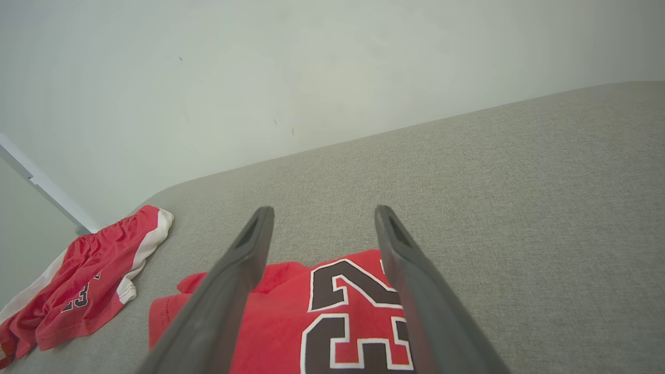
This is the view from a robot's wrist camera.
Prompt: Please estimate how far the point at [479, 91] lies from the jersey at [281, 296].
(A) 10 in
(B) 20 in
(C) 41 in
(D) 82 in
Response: (B) 20 in

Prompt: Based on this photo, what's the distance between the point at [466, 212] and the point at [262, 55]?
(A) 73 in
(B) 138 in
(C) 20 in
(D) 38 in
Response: (C) 20 in

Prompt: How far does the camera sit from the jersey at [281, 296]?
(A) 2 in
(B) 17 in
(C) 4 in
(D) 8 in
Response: (D) 8 in

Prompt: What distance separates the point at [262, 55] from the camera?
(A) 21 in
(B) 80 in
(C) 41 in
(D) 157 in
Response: (A) 21 in

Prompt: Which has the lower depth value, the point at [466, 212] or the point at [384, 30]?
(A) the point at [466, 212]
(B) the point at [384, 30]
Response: (A) the point at [466, 212]

